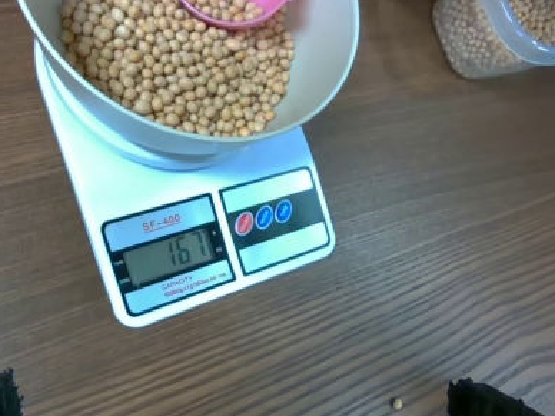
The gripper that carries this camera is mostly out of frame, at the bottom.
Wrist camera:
the white bowl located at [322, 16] distance along gripper axis = 22.3 cm
the scale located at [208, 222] from gripper fingertips = 19.0 cm
the white bowl left/right of gripper = right
